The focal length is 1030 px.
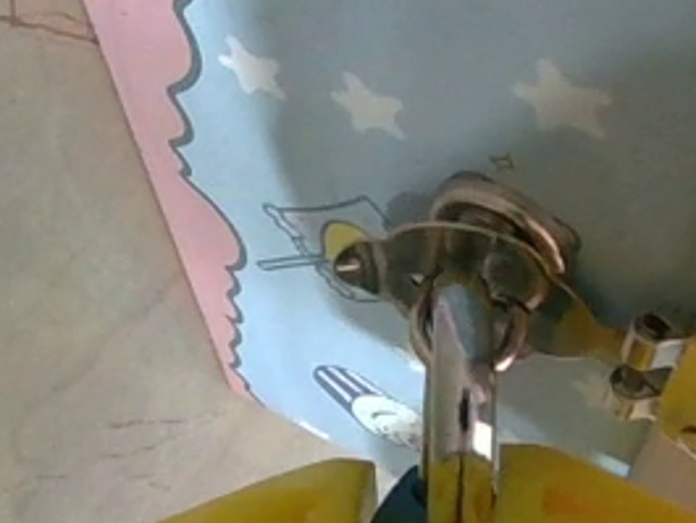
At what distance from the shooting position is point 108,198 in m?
0.11

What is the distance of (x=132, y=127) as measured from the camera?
10.6 cm

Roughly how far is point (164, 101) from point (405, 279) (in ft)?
0.09

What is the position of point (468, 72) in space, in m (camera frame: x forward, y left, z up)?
(0.068, -0.008, 0.013)

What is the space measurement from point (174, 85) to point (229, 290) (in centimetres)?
3.8

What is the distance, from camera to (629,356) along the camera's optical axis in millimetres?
78

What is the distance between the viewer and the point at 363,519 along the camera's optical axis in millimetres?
84

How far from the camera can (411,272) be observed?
3.39 inches

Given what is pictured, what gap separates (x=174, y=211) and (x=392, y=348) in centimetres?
2.9

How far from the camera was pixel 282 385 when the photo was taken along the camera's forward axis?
0.14 m

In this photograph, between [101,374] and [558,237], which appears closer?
[558,237]

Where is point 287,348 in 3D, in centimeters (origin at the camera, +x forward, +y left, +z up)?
(12.7, 0.7, -1.0)

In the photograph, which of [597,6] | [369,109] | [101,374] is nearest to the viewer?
[597,6]

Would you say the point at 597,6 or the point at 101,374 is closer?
the point at 597,6

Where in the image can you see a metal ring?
(476,237)

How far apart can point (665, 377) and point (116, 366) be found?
2.83 inches

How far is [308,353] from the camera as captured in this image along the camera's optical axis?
125 millimetres

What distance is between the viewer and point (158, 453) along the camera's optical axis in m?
0.15
